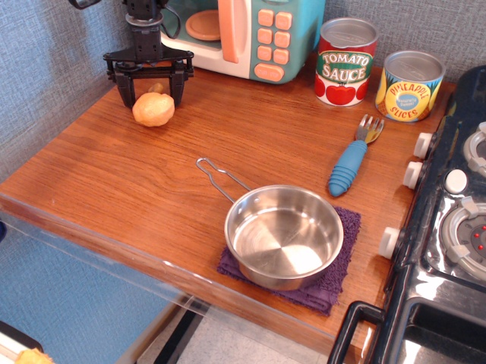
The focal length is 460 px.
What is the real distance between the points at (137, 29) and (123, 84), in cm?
6.9
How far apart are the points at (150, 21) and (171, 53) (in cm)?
5.2
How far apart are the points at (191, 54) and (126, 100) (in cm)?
9.6
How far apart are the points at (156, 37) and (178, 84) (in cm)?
6.1
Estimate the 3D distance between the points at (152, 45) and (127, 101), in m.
0.078
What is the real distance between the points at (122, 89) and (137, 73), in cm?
2.5
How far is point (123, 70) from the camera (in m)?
0.533
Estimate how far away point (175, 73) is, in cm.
53.8
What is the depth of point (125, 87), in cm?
54.2
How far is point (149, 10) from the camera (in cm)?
48.9
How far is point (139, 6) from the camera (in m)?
0.487
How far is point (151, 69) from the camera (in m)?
0.545
